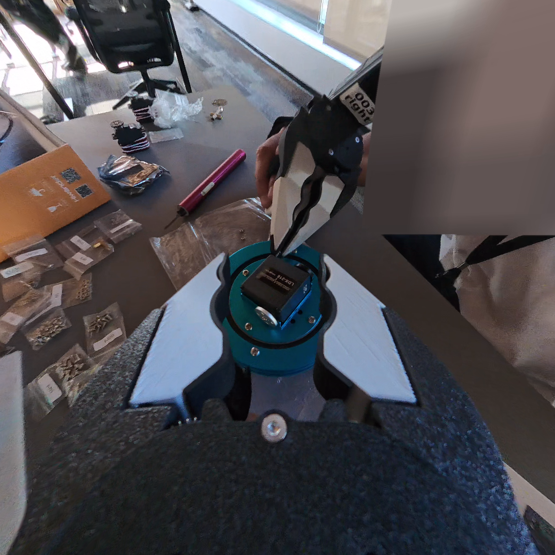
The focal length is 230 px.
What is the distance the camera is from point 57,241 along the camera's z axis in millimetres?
325

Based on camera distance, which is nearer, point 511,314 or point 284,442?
point 284,442

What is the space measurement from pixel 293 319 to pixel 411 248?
0.374 meters

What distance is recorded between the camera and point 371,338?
0.079m

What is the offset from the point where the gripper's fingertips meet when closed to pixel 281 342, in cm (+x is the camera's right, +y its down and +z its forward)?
(0.3, 6.4, 2.4)

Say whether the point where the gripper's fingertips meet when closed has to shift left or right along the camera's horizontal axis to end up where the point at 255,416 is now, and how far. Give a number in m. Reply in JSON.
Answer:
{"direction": "left", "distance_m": 0.020}

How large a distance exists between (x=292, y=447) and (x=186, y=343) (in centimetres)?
4.5

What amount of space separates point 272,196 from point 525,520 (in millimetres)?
326

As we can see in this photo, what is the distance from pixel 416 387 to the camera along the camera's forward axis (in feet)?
0.209

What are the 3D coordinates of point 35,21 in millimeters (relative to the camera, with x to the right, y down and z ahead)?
(-2462, -2603, 2365)

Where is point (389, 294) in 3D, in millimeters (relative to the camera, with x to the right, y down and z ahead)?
(136, 20, 283)

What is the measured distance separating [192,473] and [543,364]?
1.390 feet

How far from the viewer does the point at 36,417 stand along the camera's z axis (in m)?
0.215

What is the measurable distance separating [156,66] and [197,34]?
211.8 centimetres

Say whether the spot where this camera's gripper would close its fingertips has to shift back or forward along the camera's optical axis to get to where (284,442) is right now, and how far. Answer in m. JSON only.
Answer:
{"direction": "back", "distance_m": 0.102}

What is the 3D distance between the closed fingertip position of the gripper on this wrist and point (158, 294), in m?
0.196

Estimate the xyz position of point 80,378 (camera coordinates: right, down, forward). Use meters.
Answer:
(-0.195, 0.100, 0.230)

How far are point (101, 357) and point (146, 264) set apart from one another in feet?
0.386

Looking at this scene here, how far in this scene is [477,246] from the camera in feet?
1.015

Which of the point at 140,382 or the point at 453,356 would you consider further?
the point at 453,356

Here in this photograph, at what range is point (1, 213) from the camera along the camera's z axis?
277mm

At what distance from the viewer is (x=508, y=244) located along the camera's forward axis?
0.993 feet

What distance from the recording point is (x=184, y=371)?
0.068 metres

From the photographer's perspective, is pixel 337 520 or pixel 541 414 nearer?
pixel 337 520

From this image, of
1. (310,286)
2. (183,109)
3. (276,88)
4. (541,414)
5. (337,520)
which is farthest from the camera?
(276,88)

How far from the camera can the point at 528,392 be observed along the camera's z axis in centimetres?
22.7

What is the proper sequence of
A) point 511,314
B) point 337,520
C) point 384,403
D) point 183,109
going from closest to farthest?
point 337,520
point 384,403
point 511,314
point 183,109
